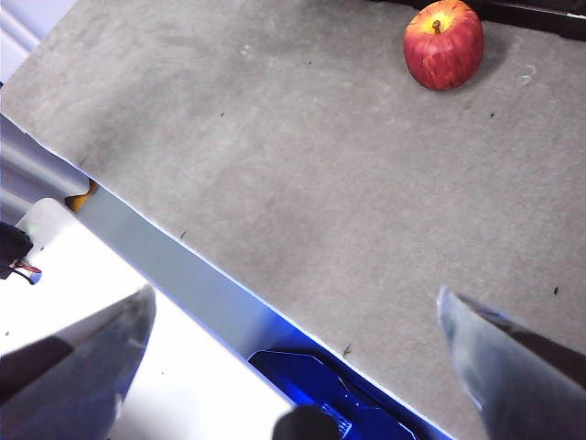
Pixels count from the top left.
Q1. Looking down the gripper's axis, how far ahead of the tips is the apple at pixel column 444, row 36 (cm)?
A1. 26.9 centimeters

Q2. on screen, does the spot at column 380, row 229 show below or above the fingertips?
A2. Above

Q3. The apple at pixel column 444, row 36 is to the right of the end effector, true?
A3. Yes

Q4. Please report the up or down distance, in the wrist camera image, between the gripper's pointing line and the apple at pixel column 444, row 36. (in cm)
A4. Up 8.9 centimeters

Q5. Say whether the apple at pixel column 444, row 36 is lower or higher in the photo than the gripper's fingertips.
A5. Higher

